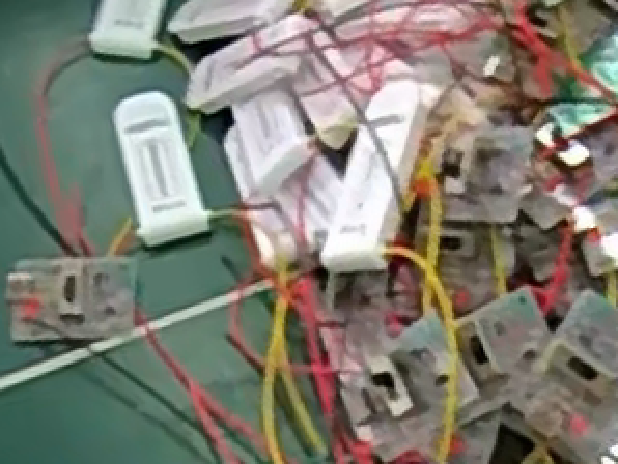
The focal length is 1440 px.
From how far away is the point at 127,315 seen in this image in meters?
0.449

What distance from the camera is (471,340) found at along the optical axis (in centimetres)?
36.4

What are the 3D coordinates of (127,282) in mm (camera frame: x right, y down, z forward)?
(-56, 16, 454)

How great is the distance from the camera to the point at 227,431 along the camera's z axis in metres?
0.422

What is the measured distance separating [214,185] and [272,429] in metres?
0.106

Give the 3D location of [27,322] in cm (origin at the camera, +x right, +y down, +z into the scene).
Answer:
(-8.4, 2.7, 44.5)

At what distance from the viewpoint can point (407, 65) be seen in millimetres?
419

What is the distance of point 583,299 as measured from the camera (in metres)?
0.359

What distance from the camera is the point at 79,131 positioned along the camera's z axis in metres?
0.491

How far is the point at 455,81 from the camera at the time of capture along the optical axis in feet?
1.344

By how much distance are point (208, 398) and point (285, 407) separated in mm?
24

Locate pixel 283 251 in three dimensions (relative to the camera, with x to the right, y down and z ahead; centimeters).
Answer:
(-0.8, 0.6, 44.7)

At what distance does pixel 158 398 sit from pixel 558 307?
13.0cm

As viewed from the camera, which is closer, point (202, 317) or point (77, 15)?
point (202, 317)

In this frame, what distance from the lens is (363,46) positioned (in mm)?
433

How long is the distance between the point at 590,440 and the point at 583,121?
0.087 metres

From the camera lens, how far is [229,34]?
1.604 ft

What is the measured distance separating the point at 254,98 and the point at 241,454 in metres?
0.117

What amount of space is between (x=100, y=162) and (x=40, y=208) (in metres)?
0.024
